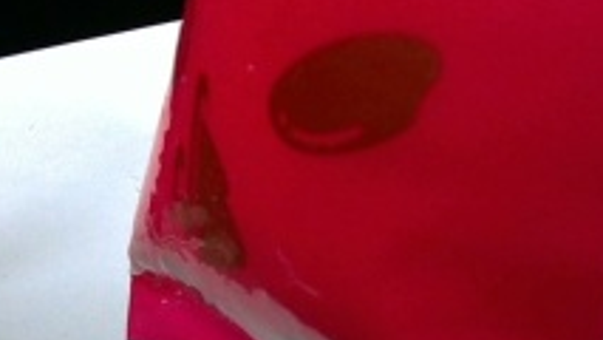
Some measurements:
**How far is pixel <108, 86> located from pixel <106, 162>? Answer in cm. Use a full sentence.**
Going straight from pixel <108, 86> to pixel <106, 162> covers 7.3cm.

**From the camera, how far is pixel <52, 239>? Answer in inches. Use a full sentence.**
Relative to the camera, pixel <52, 239> sits at a depth of 9.9in.

